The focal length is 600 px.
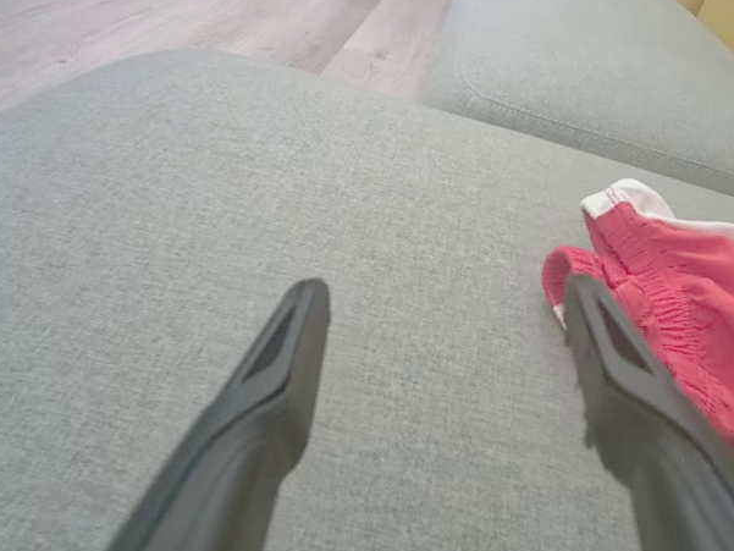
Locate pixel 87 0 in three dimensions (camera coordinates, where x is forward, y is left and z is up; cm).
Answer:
(141.5, 63.9, 63.2)

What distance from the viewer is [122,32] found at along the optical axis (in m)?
1.325

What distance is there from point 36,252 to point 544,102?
1.683ft

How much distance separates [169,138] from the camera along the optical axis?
35.7cm

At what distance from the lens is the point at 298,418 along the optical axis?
0.283ft

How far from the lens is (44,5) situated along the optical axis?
1349 millimetres

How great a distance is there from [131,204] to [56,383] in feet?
0.352

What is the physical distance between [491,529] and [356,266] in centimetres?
13.2

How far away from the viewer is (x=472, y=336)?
0.265 meters

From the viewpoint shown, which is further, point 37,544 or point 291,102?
point 291,102

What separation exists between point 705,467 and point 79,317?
0.233m

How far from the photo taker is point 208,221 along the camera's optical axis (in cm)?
29.9

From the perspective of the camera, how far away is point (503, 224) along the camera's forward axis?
1.108 ft

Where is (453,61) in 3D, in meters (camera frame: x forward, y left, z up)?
(0.709, -0.105, 0.260)

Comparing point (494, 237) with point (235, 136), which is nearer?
point (494, 237)

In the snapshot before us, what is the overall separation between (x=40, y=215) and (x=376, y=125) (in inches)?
8.58

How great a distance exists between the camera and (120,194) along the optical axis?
308 mm

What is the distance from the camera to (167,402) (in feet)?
0.730

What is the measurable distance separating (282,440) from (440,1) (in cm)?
233.7

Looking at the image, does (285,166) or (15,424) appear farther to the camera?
(285,166)

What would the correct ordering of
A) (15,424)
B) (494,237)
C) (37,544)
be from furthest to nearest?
(494,237), (15,424), (37,544)

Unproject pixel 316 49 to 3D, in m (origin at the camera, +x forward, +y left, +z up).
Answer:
(1.501, 0.124, 0.567)

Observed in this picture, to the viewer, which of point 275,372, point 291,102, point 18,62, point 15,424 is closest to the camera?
point 275,372
